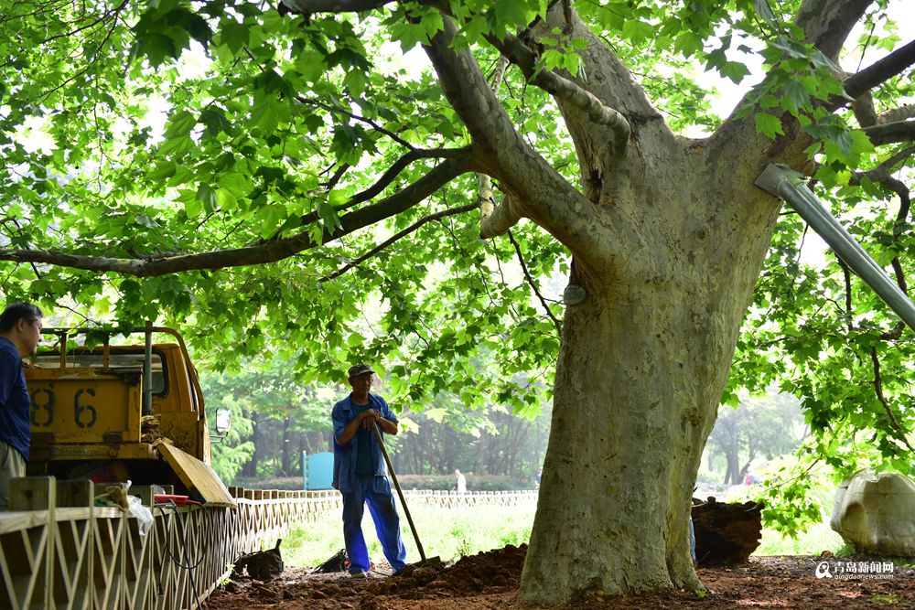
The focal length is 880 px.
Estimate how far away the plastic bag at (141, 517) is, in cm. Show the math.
Edge pixels: (126, 495), (146, 535)
Actual span ≈ 25.4 cm
Span in pixels = √((146 − 126)² + (535 − 495)²) = 45 px
Depth = focal length × actual span / span in pixels = 880 × 25.4 / 45 = 496.7 cm
